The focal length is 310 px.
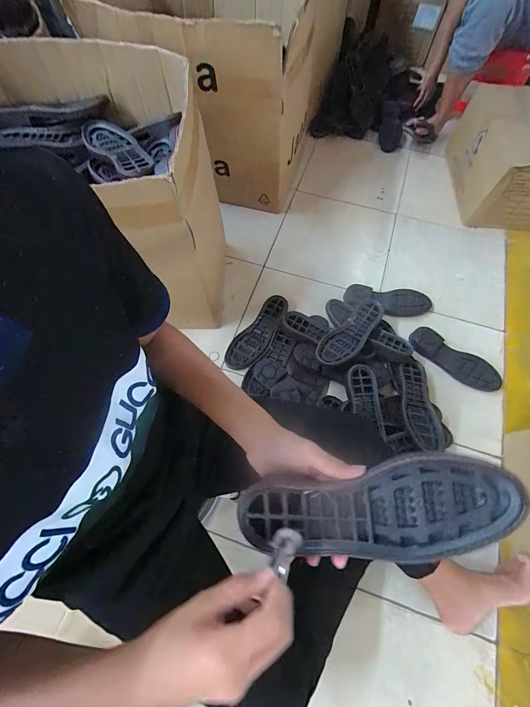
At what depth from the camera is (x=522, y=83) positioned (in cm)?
117.6

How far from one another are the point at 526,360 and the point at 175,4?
71.47 inches

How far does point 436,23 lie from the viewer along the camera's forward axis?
129.7 centimetres

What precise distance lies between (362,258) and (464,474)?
951 millimetres

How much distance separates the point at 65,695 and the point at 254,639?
0.160m

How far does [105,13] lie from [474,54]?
3.793 ft

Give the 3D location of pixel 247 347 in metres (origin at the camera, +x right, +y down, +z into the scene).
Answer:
(-0.055, -0.018, 0.956)

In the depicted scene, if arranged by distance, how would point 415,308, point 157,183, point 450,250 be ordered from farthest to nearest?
point 450,250 → point 415,308 → point 157,183

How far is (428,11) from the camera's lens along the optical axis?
134.1 cm

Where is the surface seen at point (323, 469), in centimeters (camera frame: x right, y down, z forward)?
(6.2, 12.4, 33.0)

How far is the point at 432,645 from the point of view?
672mm

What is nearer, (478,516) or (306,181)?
(478,516)

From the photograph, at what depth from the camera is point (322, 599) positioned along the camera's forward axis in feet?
2.036

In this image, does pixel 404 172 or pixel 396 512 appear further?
pixel 404 172

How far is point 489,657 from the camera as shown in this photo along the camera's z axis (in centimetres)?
66.5

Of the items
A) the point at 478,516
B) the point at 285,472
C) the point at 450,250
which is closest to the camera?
the point at 478,516

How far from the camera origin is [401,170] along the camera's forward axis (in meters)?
1.309

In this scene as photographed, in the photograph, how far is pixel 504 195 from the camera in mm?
1024

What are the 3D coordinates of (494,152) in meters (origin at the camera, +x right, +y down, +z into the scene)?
(0.801, -0.702, 1.077)

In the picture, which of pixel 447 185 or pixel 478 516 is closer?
pixel 478 516

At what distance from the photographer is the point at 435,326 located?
39.00 inches

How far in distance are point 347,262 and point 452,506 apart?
93.9 centimetres

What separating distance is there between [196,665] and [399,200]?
4.802 feet
